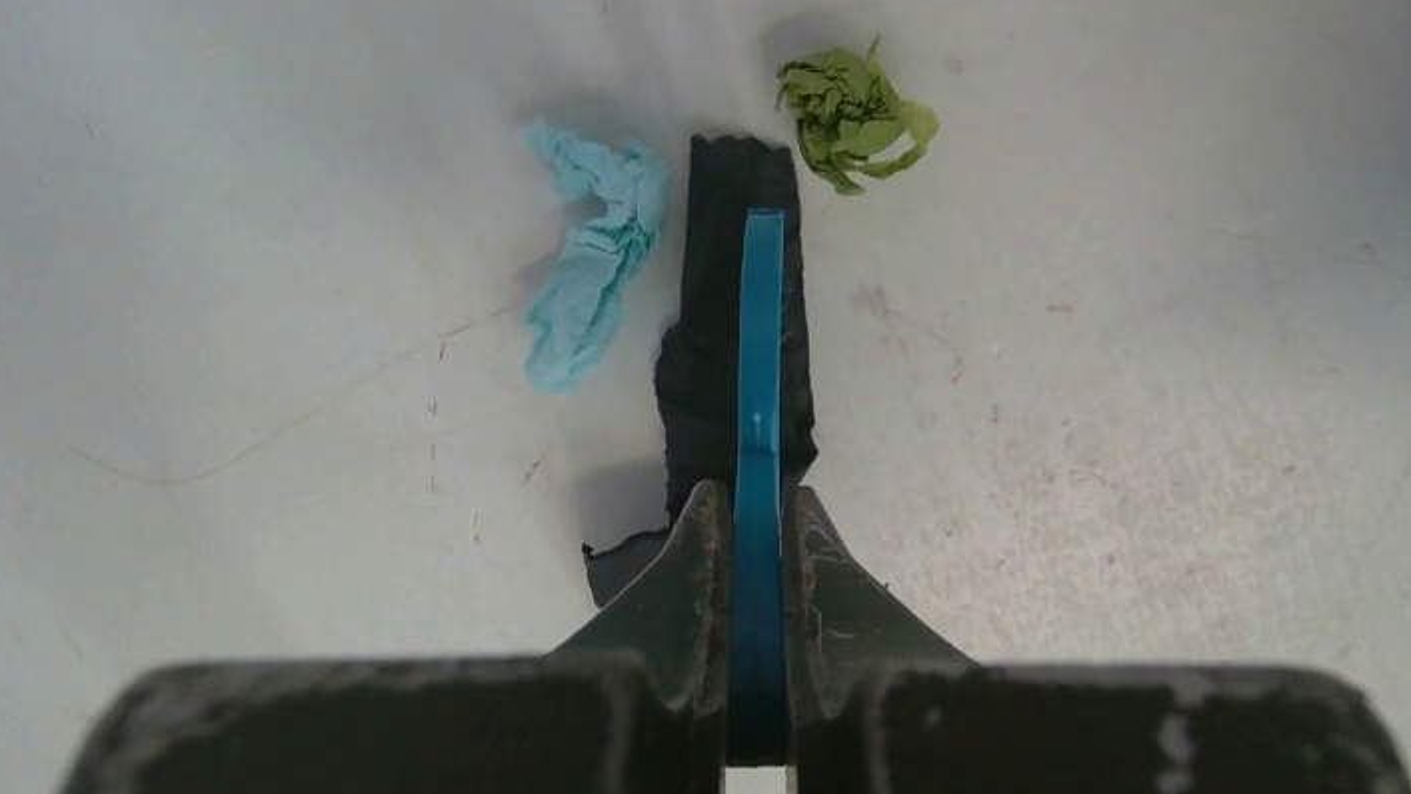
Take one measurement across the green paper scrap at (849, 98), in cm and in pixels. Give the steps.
Real span ~ 3.9 cm
Endpoints: (826, 52), (889, 174)
Span in the image = sqrt((889 - 826)**2 + (174 - 52)**2) = 137 px
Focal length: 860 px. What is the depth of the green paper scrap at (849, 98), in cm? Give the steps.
Depth = focal length * real span / span in the image = 860 * 3.9 / 137 = 24.5 cm
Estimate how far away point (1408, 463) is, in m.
0.26
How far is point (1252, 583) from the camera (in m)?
0.28
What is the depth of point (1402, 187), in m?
0.24
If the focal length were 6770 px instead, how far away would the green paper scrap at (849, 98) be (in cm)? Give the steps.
Depth = focal length * real span / span in the image = 6770 * 3.9 / 137 = 192.7 cm
